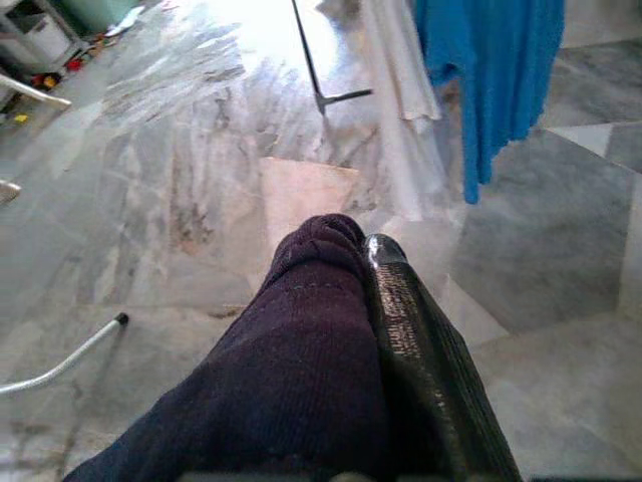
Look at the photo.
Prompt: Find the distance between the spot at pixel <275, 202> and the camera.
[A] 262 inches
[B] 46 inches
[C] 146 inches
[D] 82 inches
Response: [B] 46 inches

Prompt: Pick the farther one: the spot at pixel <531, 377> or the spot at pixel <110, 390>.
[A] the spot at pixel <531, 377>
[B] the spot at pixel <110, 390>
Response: [B] the spot at pixel <110, 390>

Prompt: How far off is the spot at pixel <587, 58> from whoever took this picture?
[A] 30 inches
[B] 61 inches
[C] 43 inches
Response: [C] 43 inches

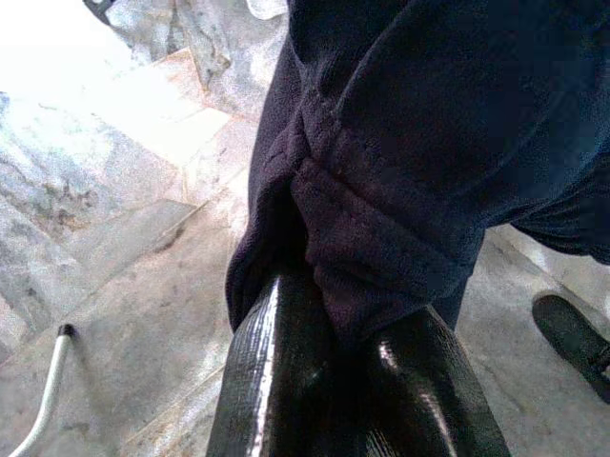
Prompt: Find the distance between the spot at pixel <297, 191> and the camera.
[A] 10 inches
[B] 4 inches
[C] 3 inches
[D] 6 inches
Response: [C] 3 inches

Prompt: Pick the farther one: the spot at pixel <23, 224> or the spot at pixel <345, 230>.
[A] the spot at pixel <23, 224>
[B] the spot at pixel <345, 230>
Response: [A] the spot at pixel <23, 224>

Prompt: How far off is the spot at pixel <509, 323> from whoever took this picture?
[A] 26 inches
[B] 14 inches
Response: [A] 26 inches

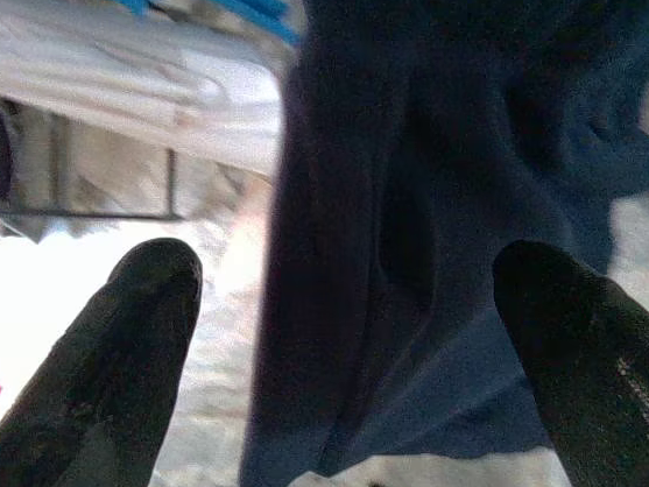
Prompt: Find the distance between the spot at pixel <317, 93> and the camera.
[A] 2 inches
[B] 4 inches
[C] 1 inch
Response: [B] 4 inches

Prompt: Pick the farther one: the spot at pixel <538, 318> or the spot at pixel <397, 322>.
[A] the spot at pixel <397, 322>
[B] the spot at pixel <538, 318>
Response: [A] the spot at pixel <397, 322>

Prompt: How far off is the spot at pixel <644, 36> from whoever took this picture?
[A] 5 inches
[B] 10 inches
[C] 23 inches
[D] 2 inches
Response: [A] 5 inches

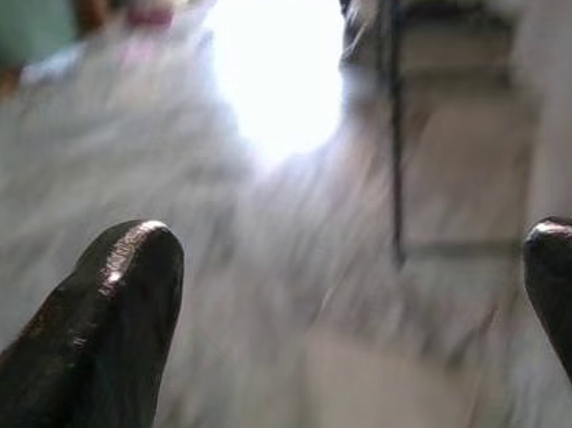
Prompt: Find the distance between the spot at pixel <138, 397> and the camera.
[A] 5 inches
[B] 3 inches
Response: [B] 3 inches

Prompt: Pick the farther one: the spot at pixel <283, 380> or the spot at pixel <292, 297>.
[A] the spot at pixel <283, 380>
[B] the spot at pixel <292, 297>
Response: [B] the spot at pixel <292, 297>

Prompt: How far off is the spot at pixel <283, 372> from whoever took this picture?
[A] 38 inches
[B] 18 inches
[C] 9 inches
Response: [A] 38 inches

